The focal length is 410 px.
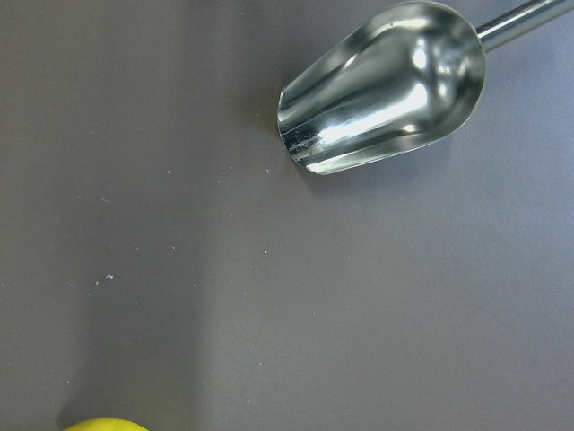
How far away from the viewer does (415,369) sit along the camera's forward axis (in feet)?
1.092

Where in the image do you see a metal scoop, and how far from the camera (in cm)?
(387, 85), 30.0 cm

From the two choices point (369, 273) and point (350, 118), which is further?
point (369, 273)

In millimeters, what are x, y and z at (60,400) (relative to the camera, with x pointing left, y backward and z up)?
(174, -316, -143)

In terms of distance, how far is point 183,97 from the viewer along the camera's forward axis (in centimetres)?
31.6

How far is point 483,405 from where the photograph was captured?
1.107ft

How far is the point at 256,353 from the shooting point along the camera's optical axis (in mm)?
324

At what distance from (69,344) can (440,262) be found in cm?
29.5

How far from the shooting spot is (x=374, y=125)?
30.3 cm

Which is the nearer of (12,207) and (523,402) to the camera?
(12,207)

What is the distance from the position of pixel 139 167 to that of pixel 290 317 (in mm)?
164

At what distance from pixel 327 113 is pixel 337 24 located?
3.01 inches

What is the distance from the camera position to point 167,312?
0.319 meters

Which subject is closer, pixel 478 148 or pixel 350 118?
pixel 350 118

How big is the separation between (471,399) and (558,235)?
15.1 cm

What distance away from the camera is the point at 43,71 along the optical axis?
1.013 feet

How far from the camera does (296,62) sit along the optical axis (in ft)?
1.054

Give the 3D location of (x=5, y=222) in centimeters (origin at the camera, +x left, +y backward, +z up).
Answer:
(21.1, -31.0, -0.6)
